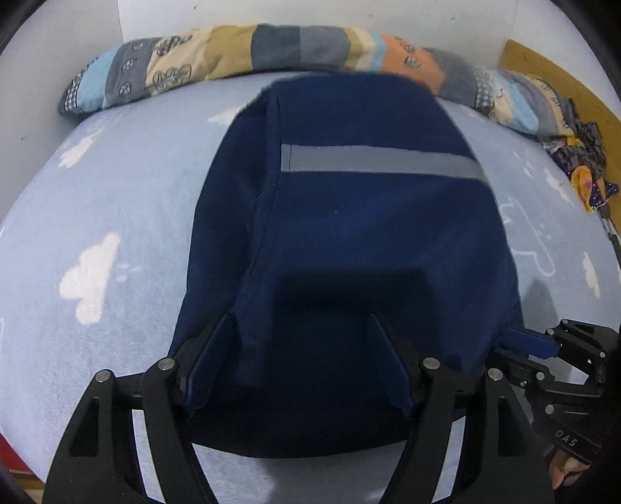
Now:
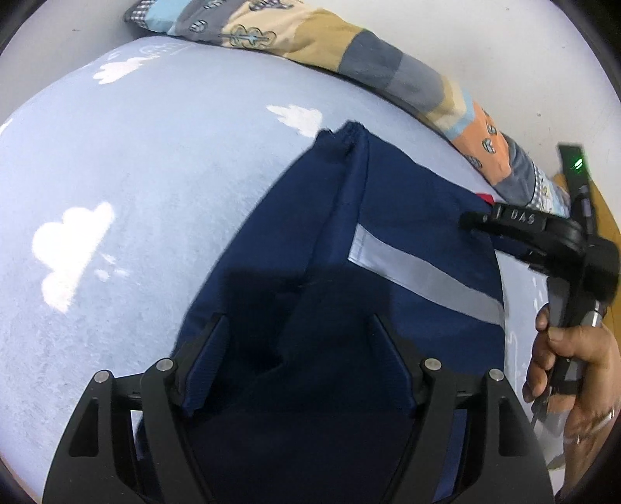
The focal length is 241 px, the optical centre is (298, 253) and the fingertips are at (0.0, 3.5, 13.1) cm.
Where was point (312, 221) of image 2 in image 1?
[253, 161]
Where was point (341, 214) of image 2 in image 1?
[269, 147]
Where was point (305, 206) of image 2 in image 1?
[245, 154]
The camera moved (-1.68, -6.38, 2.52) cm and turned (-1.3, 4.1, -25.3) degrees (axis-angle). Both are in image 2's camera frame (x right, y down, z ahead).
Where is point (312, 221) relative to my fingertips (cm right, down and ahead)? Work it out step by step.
In image 1: (253, 161)
Lens distortion: too large to triangulate
Estimated depth ≈ 14.4 cm
Right of the camera = (x − centre x) × depth / focal length = (312 − 298) × 14.4 / 241 = 0.8 cm
Down from the camera = (y − centre y) × depth / focal length = (221 − 253) × 14.4 / 241 = -1.9 cm
Offset = (right, down, depth) − fingertips = (0.8, -1.9, 14.4) − (0.0, 3.5, 13.1) = (0.8, -5.4, 1.3) cm
If I closed now, would that point be between the fingertips? no
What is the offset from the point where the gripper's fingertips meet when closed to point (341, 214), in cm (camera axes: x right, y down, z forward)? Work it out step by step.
In image 1: (269, 147)
Lens distortion: too large to triangulate
Estimated depth ≈ 14.5 cm
Right of the camera = (x − centre x) × depth / focal length = (341 − 298) × 14.5 / 241 = 2.6 cm
Down from the camera = (y − centre y) × depth / focal length = (214 − 253) × 14.5 / 241 = -2.3 cm
Offset = (right, down, depth) − fingertips = (2.6, -2.3, 14.5) − (0.0, 3.5, 13.1) = (2.6, -5.8, 1.4) cm
If I closed now, would that point be between the fingertips? no
